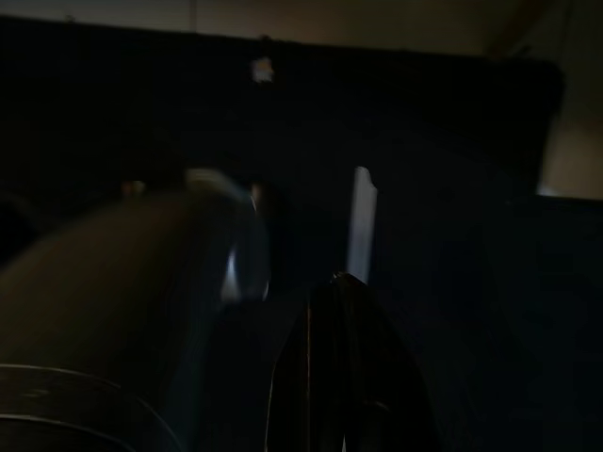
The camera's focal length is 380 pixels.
1. Depth reading at point (335, 207)? No need to be exact. Spell it out.
Twenty-six inches
2. Depth reading at point (307, 366)? No need to be exact. Spell it out.
Three inches
3. Depth reading at point (398, 173)? No need to be exact. Spell it out.
Twenty-six inches
4. Depth reading at point (392, 171)? No need to be exact. Spell it out.
Twenty-six inches
5. Depth reading at point (239, 88)? No need to be exact. Spell it out.
Twenty-five inches
